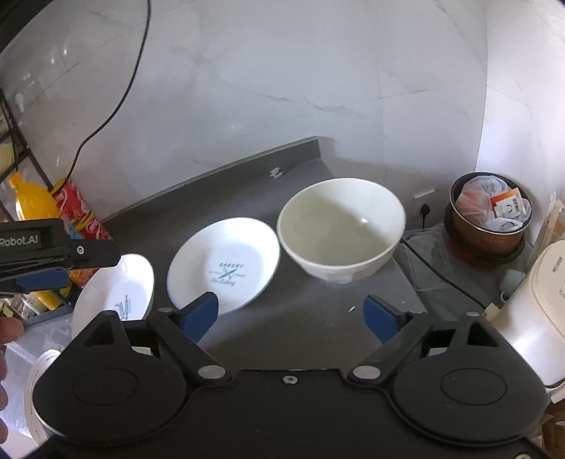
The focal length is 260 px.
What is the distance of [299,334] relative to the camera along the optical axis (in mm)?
292

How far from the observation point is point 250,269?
371mm

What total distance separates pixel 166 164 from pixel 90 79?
251 mm

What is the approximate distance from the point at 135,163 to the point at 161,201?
0.337 ft

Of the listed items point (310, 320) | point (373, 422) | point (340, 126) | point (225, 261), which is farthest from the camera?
point (340, 126)

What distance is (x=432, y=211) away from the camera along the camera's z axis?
0.79m

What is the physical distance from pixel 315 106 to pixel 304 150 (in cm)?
9.8

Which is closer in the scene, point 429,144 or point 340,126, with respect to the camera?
point 340,126

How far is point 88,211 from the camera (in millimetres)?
453

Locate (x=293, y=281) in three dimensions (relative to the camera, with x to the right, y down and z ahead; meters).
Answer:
(0.004, 0.063, 0.347)

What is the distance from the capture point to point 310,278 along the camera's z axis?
0.34 meters

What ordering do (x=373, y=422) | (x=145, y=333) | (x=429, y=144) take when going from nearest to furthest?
(x=373, y=422)
(x=145, y=333)
(x=429, y=144)

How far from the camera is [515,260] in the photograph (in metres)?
0.47

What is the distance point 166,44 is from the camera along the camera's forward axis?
33.3 centimetres

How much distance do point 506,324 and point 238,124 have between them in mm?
616

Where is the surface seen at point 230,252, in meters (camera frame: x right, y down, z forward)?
(-0.095, 0.028, 0.402)

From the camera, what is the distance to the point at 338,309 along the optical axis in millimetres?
304

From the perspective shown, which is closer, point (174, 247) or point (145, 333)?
point (145, 333)

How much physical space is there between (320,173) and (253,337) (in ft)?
1.12

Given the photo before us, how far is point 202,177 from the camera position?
516 millimetres

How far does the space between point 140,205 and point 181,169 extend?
0.13 metres

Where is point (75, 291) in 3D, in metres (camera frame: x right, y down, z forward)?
(-0.468, 0.125, 0.418)
